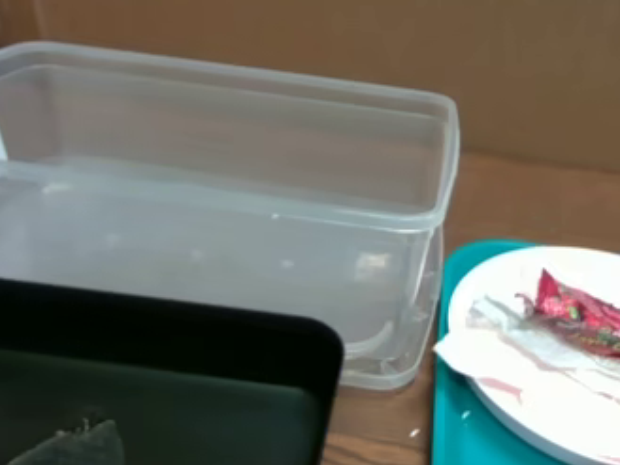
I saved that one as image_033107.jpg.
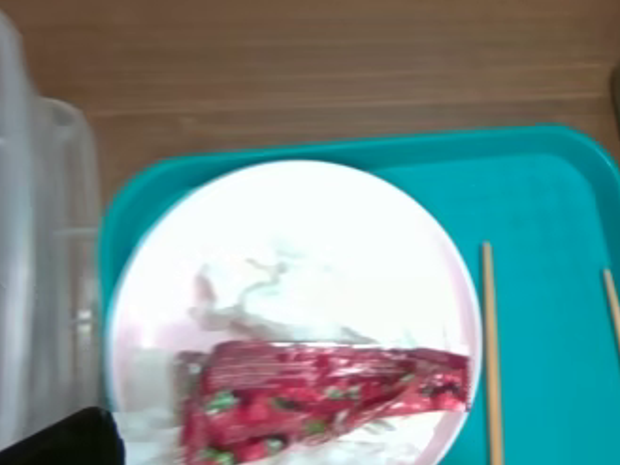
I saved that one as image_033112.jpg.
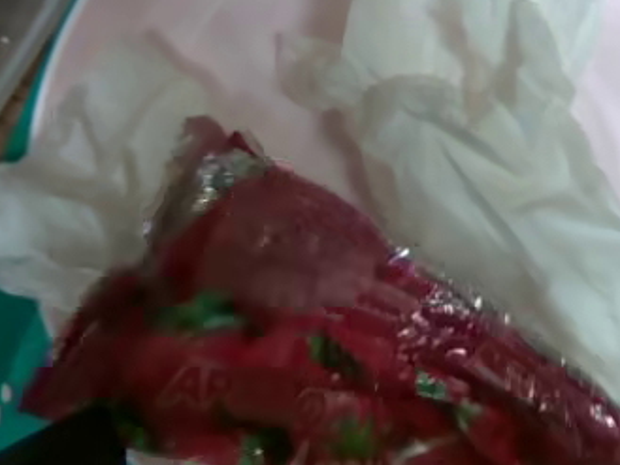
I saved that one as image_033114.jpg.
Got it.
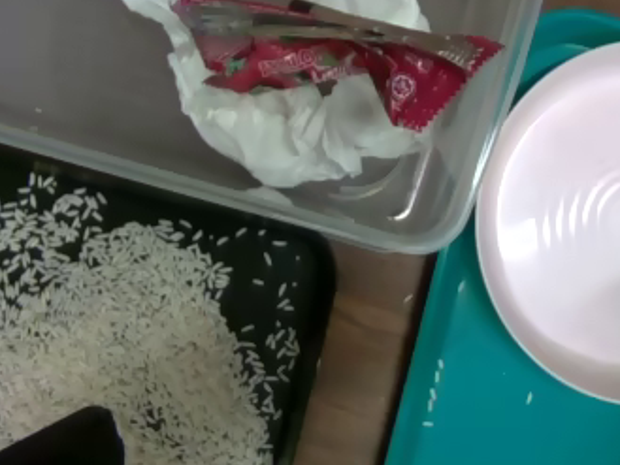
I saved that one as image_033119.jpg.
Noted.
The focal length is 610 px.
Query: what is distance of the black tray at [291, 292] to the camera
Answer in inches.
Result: 12.5 inches
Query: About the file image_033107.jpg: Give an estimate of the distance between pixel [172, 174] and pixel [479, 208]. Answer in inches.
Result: 9.8 inches
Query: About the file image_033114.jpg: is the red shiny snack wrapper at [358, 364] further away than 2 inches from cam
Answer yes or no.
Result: yes
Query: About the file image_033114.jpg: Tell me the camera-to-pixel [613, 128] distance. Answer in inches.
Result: 5.9 inches
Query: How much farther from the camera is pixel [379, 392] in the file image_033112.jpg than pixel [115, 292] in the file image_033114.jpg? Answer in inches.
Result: 7.0 inches
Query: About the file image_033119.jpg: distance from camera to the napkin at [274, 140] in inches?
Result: 11.7 inches
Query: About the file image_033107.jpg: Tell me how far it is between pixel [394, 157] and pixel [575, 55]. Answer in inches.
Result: 9.0 inches
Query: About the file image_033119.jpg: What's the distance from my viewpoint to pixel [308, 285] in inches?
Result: 12.5 inches
